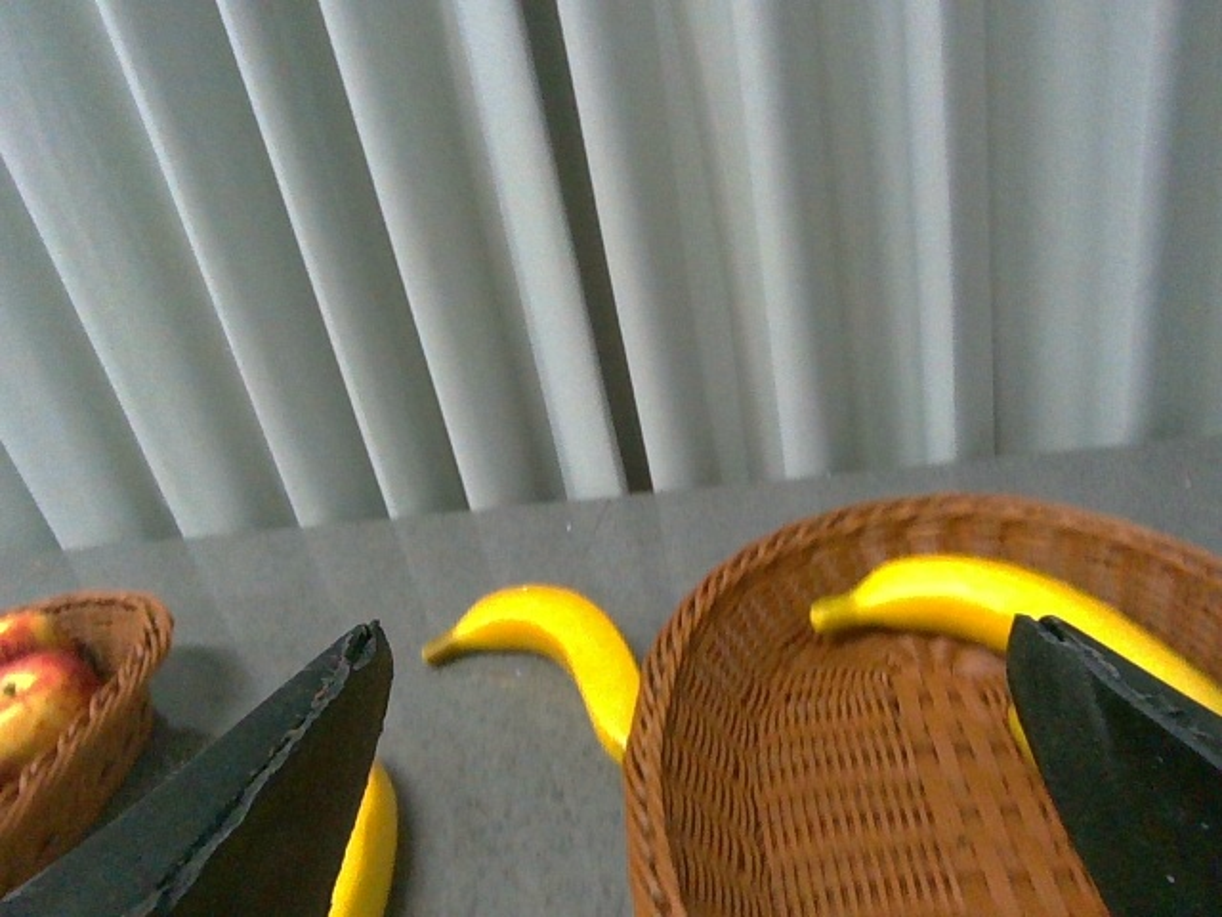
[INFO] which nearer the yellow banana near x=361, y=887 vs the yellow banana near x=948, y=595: yellow banana near x=361, y=887
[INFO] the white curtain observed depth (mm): 654
